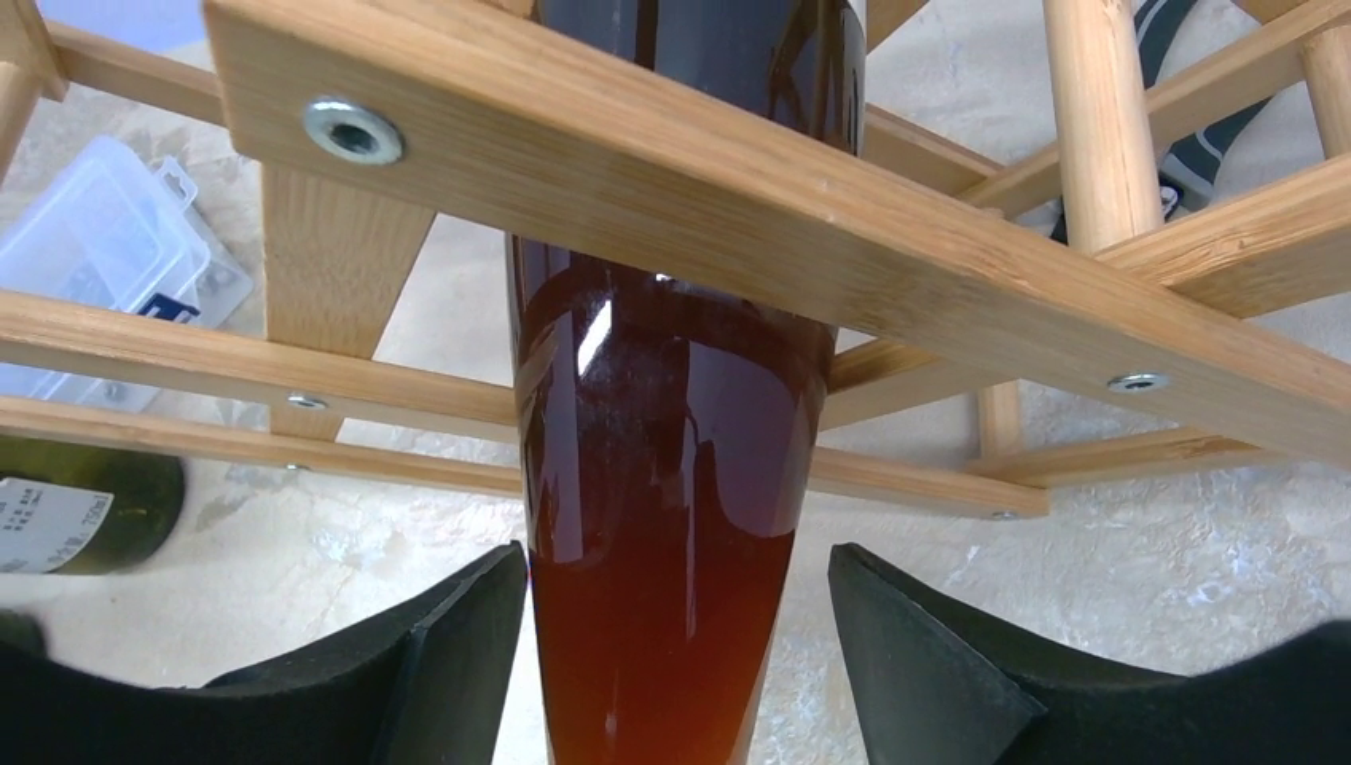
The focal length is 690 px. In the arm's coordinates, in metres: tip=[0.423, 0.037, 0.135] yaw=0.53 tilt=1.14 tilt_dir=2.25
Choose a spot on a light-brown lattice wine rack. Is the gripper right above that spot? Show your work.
Light-brown lattice wine rack: pixel (880, 251)
Spot straight below the gripper: (676, 561)
Offset right in the picture ~ 0.047 m
Offset up in the picture ~ 0.017 m
Picture right, in the arm's axes = (cos(yaw), sin(yaw)) = (cos(0.53), sin(0.53)) = (0.863, 0.506)
Picture up, in the arm's axes = (-sin(yaw), cos(yaw)) = (-0.506, 0.863)
Move = offset right * picture right + offset up * picture up = 0.047 * (0.863, 0.506) + 0.017 * (-0.506, 0.863) = (0.032, 0.038) m
Target = tip + move = (0.423, 0.037) + (0.032, 0.038) = (0.455, 0.075) m
Length of the move = sqrt(0.032**2 + 0.038**2) = 0.050 m
Lined up (within 0.02 m)? 0.050 >= 0.02, so no
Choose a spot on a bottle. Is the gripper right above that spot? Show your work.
Bottle: pixel (91, 498)
Spot straight below the gripper: (676, 561)
Offset right in the picture ~ -0.299 m
Offset up in the picture ~ 0.051 m
Picture right, in the arm's axes = (cos(yaw), sin(yaw)) = (cos(0.53), sin(0.53)) = (0.863, 0.506)
Picture up, in the arm's axes = (-sin(yaw), cos(yaw)) = (-0.506, 0.863)
Move = offset right * picture right + offset up * picture up = -0.299 * (0.863, 0.506) + 0.051 * (-0.506, 0.863) = (-0.284, -0.107) m
Target = tip + move = (0.423, 0.037) + (-0.284, -0.107) = (0.139, -0.070) m
Length of the move = sqrt((-0.284)**2 + (-0.107)**2) = 0.303 m
Lined up (within 0.02 m)? 0.303 >= 0.02, so no
